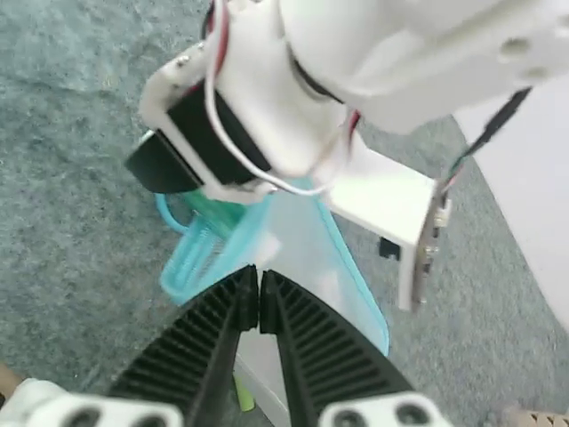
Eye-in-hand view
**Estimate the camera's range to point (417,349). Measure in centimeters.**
36.3 centimeters

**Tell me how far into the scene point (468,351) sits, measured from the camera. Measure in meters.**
0.413 meters

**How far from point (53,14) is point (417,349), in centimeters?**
36.7 centimeters

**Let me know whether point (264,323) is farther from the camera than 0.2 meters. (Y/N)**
N

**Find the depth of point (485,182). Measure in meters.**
0.513 meters

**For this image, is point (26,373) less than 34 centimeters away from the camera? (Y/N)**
Y

